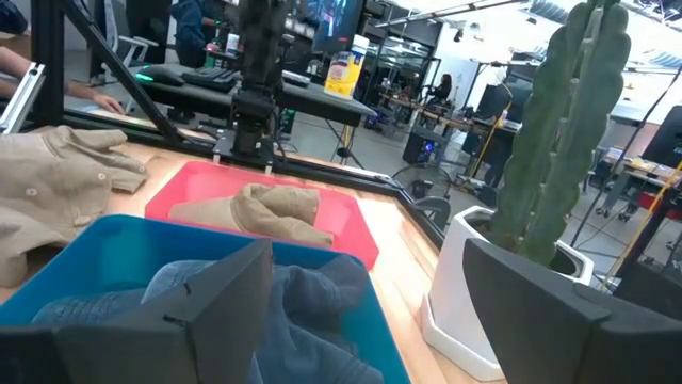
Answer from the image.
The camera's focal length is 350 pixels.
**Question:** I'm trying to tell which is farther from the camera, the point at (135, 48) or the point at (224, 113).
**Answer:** point at (135, 48)

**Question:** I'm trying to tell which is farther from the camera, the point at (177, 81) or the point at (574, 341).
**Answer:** point at (177, 81)

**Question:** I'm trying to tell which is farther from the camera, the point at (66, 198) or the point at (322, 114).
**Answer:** point at (322, 114)

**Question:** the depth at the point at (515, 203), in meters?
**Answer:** 0.338

